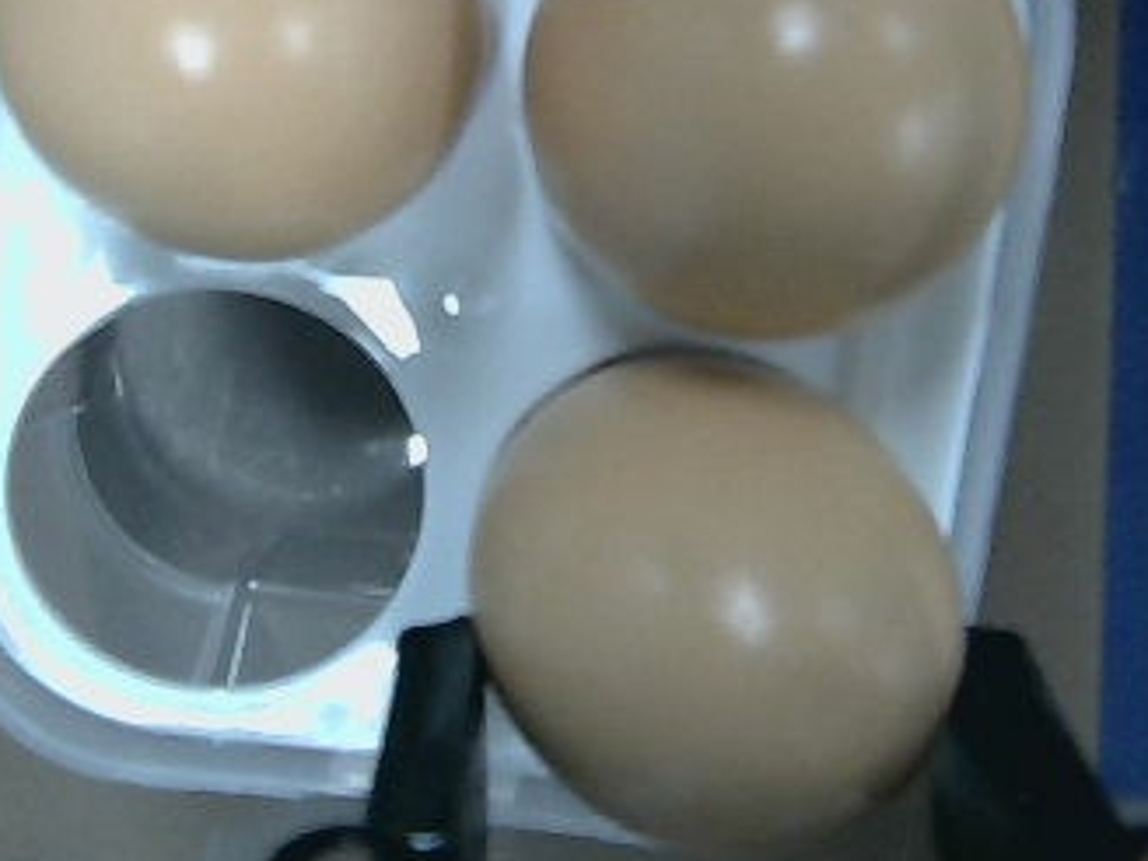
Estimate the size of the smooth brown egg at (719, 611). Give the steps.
True size: about 4.5 cm
Edges: (572, 389), (857, 818)
Size in the image = sqrt((857 - 572)^2 + (818 - 389)^2) = 515 px
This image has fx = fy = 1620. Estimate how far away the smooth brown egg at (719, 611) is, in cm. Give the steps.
Distance = focal length * true size / size in the image = 1620 * 4.5 / 515 = 14.2 cm
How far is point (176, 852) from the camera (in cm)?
19.8
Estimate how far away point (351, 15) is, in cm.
12.6
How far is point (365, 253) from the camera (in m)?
0.159
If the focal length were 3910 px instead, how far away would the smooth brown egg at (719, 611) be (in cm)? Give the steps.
Distance = focal length * true size / size in the image = 3910 * 4.5 / 515 = 34.2 cm
